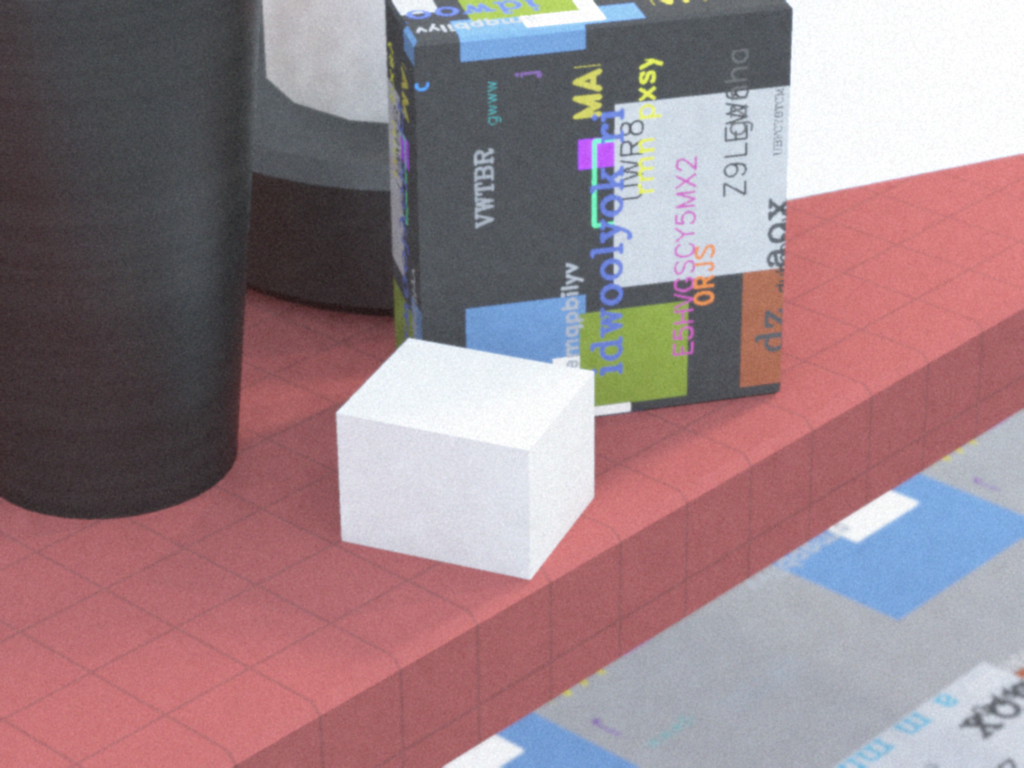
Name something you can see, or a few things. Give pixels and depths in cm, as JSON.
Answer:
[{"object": "box", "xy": [595, 188], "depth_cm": 57.4}]

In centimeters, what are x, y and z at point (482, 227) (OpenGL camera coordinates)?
(-0.6, 3.0, -57.1)

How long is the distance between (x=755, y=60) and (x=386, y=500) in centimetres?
11.0

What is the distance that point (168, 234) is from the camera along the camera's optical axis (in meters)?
0.54

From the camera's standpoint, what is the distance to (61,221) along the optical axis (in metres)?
0.53

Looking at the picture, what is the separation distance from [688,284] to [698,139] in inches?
1.20

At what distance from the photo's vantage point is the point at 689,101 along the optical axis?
1.871ft

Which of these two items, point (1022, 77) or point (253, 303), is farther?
point (1022, 77)

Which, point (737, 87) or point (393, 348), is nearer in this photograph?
point (737, 87)

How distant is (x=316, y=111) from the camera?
64.7cm

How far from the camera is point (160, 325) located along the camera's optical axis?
1.790 ft

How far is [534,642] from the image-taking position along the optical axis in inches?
21.61

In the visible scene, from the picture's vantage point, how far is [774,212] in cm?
58.6

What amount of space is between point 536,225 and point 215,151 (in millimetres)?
70

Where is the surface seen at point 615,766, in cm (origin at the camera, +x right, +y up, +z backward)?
(6.2, -22.8, -179.3)

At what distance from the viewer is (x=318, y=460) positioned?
22.97 inches

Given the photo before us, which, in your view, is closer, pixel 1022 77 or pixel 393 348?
pixel 393 348

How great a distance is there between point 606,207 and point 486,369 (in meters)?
0.04
